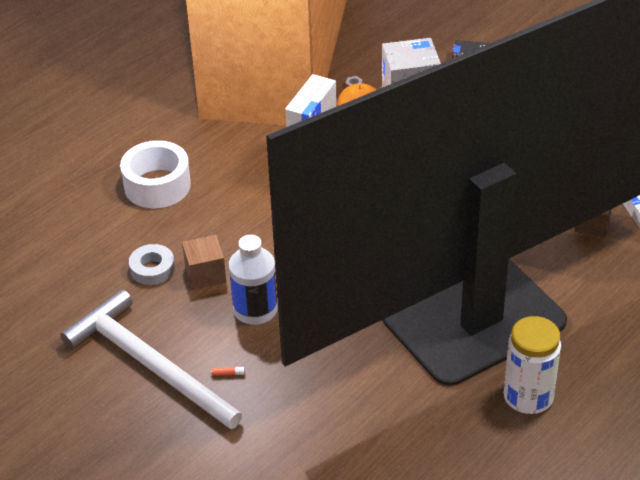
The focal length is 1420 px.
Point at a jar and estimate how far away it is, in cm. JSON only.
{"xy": [532, 365], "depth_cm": 179.3}
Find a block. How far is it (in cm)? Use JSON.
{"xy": [204, 262], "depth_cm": 201.5}
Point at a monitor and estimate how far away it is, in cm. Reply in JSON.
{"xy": [455, 190], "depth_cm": 178.4}
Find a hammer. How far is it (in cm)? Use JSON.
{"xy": [147, 356], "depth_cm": 192.4}
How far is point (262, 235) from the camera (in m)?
2.124
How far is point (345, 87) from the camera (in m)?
2.370
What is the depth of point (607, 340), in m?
1.955
